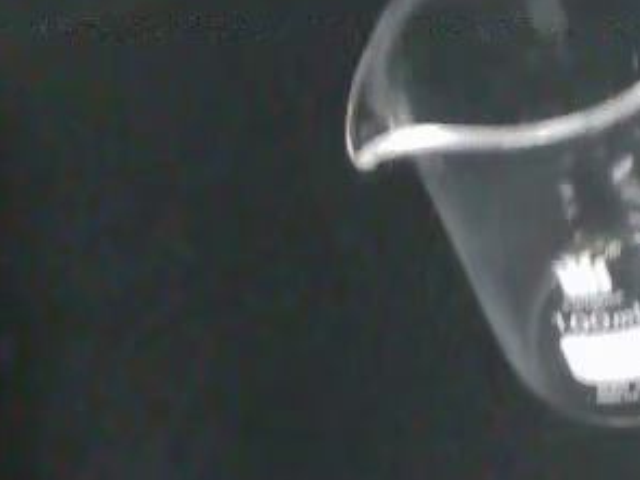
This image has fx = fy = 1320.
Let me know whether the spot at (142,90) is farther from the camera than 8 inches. Yes
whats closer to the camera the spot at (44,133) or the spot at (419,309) The spot at (419,309)
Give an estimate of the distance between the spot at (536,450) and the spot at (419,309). 2 inches
